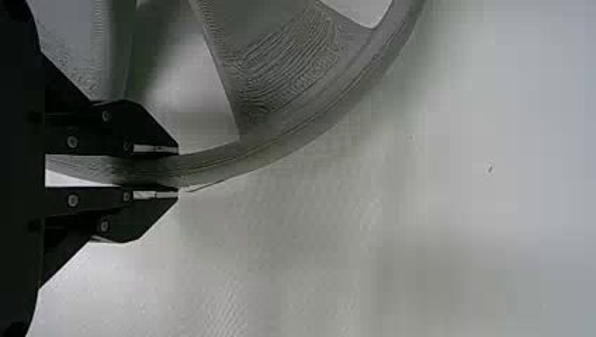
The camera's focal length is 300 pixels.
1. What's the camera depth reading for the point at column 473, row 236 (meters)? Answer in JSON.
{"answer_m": 0.184}
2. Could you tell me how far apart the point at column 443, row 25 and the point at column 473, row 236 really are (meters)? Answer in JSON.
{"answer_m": 0.135}
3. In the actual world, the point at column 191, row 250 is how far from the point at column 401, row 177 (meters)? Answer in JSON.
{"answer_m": 0.137}
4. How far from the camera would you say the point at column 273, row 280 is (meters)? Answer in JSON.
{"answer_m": 0.184}
